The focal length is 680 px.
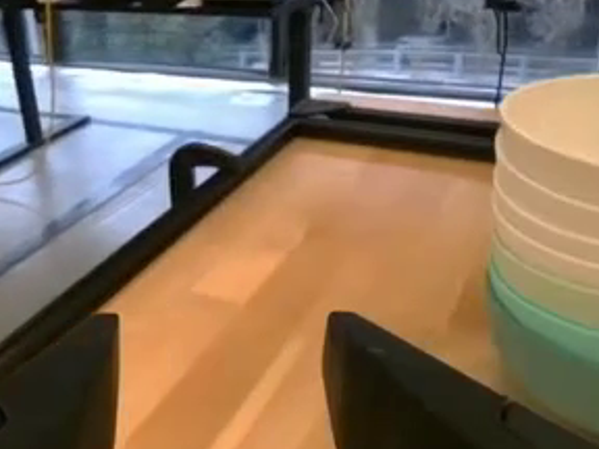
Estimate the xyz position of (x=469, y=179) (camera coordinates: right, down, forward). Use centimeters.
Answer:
(16.4, -4.5, 72.0)

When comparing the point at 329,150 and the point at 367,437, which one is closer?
the point at 367,437

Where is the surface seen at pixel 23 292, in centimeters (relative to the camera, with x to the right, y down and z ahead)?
(-87.7, 21.7, 203.0)

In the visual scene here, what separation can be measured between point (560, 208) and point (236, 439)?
212 millimetres

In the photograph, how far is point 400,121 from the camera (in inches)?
33.29

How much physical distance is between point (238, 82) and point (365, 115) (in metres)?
3.040

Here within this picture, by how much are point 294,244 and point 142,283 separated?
0.139 m

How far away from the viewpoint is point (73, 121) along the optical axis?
3.331 metres

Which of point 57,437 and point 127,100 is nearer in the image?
point 57,437

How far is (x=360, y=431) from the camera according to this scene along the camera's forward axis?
0.093 m

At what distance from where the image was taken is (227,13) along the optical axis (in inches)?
80.16

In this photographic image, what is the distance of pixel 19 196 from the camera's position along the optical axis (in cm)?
262.7

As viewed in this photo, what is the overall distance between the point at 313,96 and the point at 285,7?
0.783 meters

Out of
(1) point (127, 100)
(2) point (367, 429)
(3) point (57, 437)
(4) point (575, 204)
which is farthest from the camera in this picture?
(1) point (127, 100)

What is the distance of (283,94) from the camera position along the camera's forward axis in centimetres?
359.0

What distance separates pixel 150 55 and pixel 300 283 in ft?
11.311

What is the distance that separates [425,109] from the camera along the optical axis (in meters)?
0.884

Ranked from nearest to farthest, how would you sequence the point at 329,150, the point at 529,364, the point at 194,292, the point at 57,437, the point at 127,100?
the point at 57,437 → the point at 529,364 → the point at 194,292 → the point at 329,150 → the point at 127,100

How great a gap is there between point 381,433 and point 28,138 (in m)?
3.320

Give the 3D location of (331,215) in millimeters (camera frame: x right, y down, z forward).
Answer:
(27, -9, 648)

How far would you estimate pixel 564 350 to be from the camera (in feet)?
1.181

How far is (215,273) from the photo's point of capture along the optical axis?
0.553 m

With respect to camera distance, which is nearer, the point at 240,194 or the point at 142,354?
the point at 142,354
